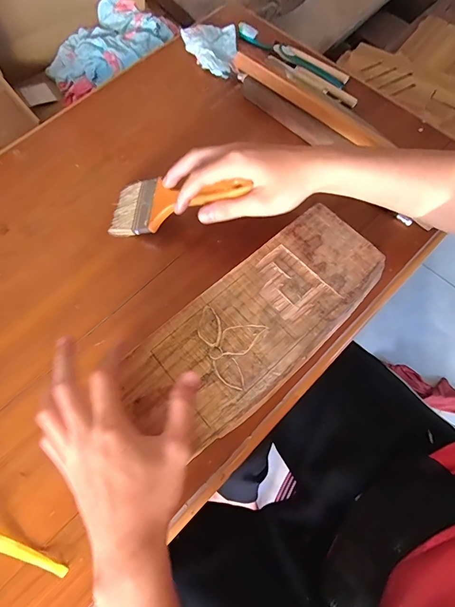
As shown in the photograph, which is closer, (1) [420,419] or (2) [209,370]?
(2) [209,370]

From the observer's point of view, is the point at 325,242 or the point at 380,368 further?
the point at 380,368

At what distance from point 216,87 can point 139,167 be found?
180mm

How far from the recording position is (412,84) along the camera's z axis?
2.825 feet

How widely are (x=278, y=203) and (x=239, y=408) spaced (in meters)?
0.203

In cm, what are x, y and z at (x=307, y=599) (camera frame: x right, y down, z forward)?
(8.2, 30.6, 38.3)

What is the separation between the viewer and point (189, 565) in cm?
41.1

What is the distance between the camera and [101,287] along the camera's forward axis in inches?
16.95

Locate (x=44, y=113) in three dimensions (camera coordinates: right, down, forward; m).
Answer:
(-0.354, -0.368, 0.715)

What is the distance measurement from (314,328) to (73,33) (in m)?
0.787

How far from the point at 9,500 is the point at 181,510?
165 millimetres

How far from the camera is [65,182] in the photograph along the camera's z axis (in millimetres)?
487

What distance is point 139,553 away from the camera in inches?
9.97

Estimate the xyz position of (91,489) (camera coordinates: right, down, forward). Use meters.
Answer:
(-0.101, 0.138, 0.274)

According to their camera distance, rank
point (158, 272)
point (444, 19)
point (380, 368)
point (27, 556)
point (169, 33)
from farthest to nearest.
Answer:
point (444, 19)
point (169, 33)
point (380, 368)
point (158, 272)
point (27, 556)

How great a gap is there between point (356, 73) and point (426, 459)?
3.002 feet

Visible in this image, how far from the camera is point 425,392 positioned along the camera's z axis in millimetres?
1018

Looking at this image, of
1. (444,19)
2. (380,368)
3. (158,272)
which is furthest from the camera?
(444,19)

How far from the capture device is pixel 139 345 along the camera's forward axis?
14.47 inches

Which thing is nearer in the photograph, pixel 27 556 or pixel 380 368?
pixel 27 556

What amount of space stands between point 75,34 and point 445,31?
873 millimetres

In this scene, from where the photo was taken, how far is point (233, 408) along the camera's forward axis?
1.120ft

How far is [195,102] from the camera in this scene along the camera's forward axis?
21.48 inches
